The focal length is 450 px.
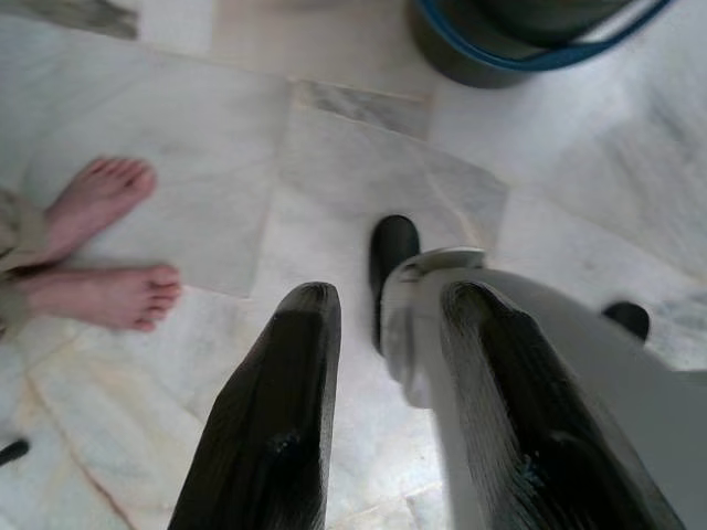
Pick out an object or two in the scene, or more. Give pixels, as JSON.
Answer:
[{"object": "bin", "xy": [530, 38]}]

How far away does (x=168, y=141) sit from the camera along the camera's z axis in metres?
0.648

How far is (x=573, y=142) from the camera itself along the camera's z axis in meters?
0.624

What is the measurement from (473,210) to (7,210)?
0.559 meters

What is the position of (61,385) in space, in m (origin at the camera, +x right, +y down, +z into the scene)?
(-0.442, 0.188, 0.663)

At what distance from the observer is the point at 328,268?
2.085 ft

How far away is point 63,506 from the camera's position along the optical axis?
673mm

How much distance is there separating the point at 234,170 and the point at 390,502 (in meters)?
0.532

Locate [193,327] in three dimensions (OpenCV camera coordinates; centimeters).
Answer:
(-24.0, 9.9, 65.4)

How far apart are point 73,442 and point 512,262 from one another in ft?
2.285

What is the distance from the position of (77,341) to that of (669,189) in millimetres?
875

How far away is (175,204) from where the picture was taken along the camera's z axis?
2.131 feet

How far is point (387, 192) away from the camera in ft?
2.071

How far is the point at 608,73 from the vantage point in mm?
618

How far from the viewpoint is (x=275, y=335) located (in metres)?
0.075
